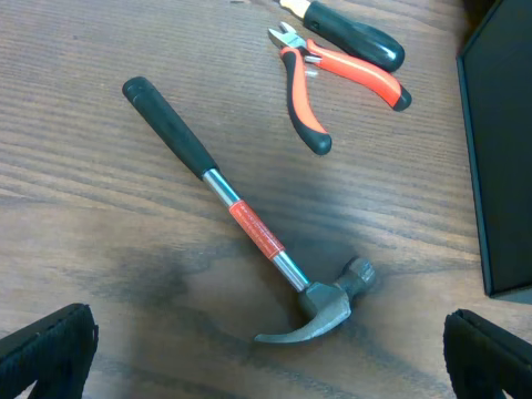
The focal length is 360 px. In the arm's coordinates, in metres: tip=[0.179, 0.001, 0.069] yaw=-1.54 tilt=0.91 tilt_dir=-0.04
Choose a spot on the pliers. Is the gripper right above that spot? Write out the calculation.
Pliers: at (303, 50)
Where the gripper would land: (254, 347)
Error right in the picture ≈ 0.028 m
Error up in the picture ≈ 0.185 m
Picture right, in the arm's axes = (cos(yaw), sin(yaw)) = (cos(-1.54), sin(-1.54)) = (0.031, -1.000)
Picture up, in the arm's axes = (-sin(yaw), cos(yaw)) = (1.000, 0.031)
Move = error right × picture right + error up × picture up = 0.028 × (0.031, -1.000) + 0.185 × (1.000, 0.031) = (0.186, -0.022) m
Target = tip + move = (0.179, 0.001) + (0.186, -0.022) = (0.365, -0.021) m
Distance to move = √(0.186² + (-0.022)²) = 0.187 m
Lined up (within 0.02 m)? 0.187 ≥ 0.02, so no
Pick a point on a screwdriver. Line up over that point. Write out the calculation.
Screwdriver: at (359, 39)
Where the gripper would land: (254, 347)
Error right in the picture ≈ 0.066 m
Error up in the picture ≈ 0.194 m
Picture right, in the arm's axes = (cos(yaw), sin(yaw)) = (cos(-1.54), sin(-1.54)) = (0.031, -1.000)
Picture up, in the arm's axes = (-sin(yaw), cos(yaw)) = (1.000, 0.031)
Move = error right × picture right + error up × picture up = 0.066 × (0.031, -1.000) + 0.194 × (1.000, 0.031) = (0.196, -0.060) m
Target = tip + move = (0.179, 0.001) + (0.196, -0.060) = (0.375, -0.059) m
Distance to move = √(0.196² + (-0.060)²) = 0.205 m
Lined up to begin with (within 0.02 m)? 0.205 ≥ 0.02, so no
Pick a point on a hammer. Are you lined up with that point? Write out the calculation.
Hammer: at (325, 299)
Where the gripper would land: (254, 347)
Error right in the picture ≈ 0.032 m
Error up in the picture ≈ 0.020 m
Picture right, in the arm's axes = (cos(yaw), sin(yaw)) = (cos(-1.54), sin(-1.54)) = (0.031, -1.000)
Picture up, in the arm's axes = (-sin(yaw), cos(yaw)) = (1.000, 0.031)
Move = error right × picture right + error up × picture up = 0.032 × (0.031, -1.000) + 0.020 × (1.000, 0.031) = (0.021, -0.031) m
Target = tip + move = (0.179, 0.001) + (0.021, -0.031) = (0.200, -0.030) m
Distance to move = √(0.021² + (-0.031)²) = 0.037 m
Lined up (within 0.02 m)? 0.037 ≥ 0.02, so no
